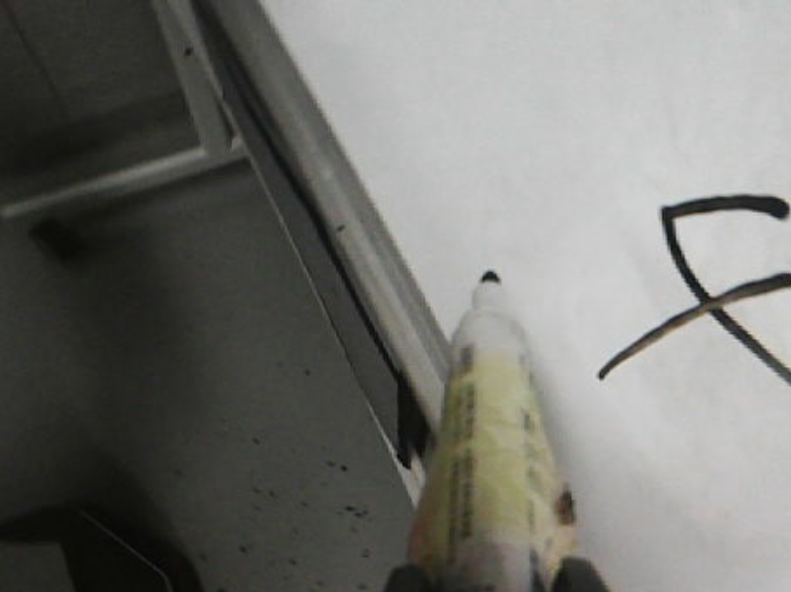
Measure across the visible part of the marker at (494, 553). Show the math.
True size ≈ 2.3 cm
Edge pixels: (410, 553), (567, 553)
Size in the image = 567 - 410 = 157 px
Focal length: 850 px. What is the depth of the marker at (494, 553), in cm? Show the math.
Distance from the camera = focal length * true size / size in the image = 850 * 2.3 / 157 = 12.5 cm
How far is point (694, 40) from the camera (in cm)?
21.8
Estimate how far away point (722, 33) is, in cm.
21.4
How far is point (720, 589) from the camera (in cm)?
22.6
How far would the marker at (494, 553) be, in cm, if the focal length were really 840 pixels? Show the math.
Distance from the camera = focal length * true size / size in the image = 840 * 2.3 / 157 = 12.3 cm
